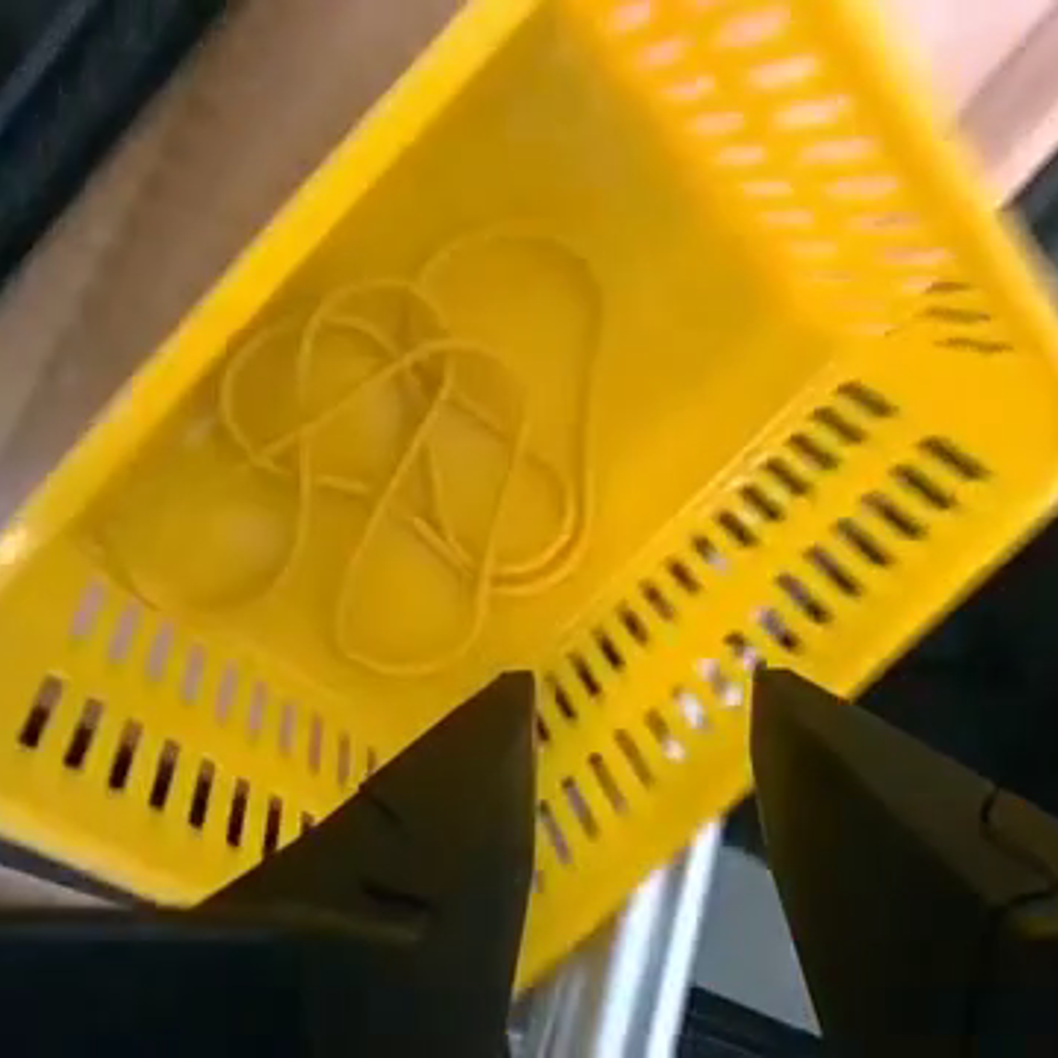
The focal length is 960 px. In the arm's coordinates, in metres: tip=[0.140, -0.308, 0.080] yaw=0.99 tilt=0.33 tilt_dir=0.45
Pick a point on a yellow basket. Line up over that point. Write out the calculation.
Yellow basket: pixel (624, 401)
Spot straight below the gripper: (493, 429)
Offset right in the picture: about 0.026 m
Offset up in the picture: about 0.003 m
Picture right, in the arm's axes = (cos(yaw), sin(yaw)) = (cos(0.99), sin(0.99)) = (0.549, 0.836)
Picture up, in the arm's axes = (-sin(yaw), cos(yaw)) = (-0.836, 0.549)
Move = offset right * picture right + offset up * picture up = 0.026 * (0.549, 0.836) + 0.003 * (-0.836, 0.549) = (0.012, 0.023) m
Target = tip + move = (0.140, -0.308) + (0.012, 0.023) = (0.152, -0.285) m
Length of the move = sqrt(0.012^2 + 0.023^2) = 0.026 m
Lined up to begin with (within 0.02 m)? 0.026 >= 0.02, so no
